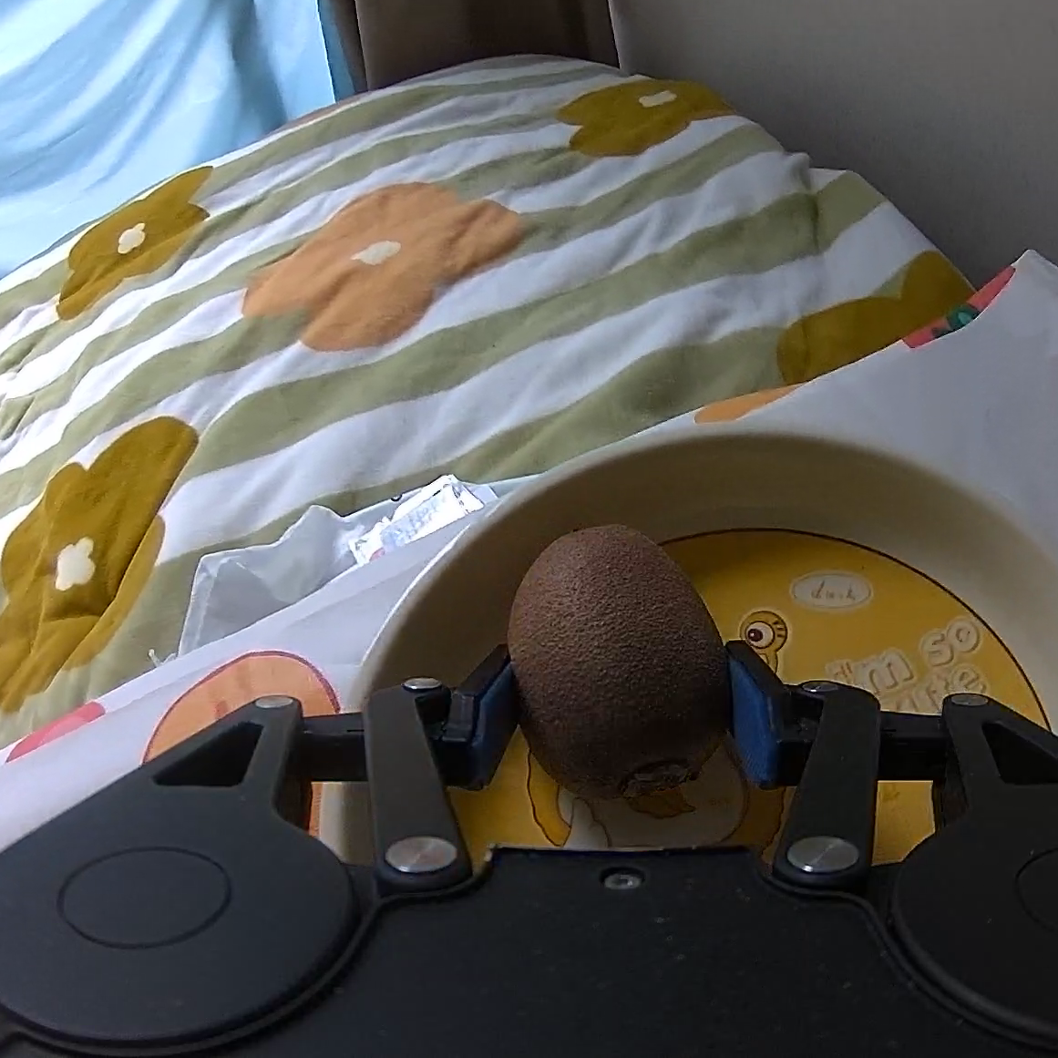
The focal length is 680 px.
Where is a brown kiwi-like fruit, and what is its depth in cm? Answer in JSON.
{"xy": [616, 648], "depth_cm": 12.8}
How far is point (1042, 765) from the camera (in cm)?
7.9
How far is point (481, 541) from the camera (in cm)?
16.9
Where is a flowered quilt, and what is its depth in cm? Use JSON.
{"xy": [485, 270], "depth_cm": 60.3}
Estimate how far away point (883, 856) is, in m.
0.136
